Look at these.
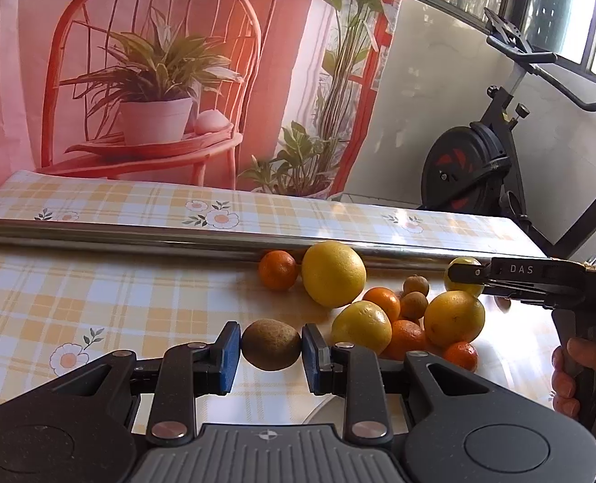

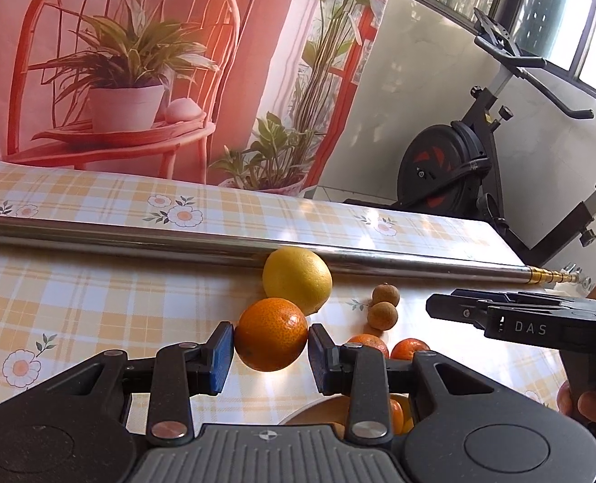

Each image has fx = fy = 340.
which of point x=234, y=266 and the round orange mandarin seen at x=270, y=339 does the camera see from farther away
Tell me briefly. The farther one is point x=234, y=266.
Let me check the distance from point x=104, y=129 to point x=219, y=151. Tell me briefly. About 30 centimetres.
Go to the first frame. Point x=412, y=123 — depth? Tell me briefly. Approximately 145 centimetres.
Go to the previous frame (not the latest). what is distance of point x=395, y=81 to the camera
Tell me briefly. Its depth is about 131 centimetres.
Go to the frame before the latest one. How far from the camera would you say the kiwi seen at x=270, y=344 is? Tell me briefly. The camera is 13 centimetres from the kiwi seen at x=270, y=344.
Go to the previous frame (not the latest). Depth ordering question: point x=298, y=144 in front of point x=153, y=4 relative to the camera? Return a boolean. false
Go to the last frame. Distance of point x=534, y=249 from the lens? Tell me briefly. 85 centimetres from the camera.
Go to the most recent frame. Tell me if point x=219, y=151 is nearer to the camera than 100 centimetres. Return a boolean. true
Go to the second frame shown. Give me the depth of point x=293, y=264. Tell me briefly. 27 centimetres, roughly.
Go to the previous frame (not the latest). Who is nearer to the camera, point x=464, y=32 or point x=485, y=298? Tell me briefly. Should be point x=485, y=298.
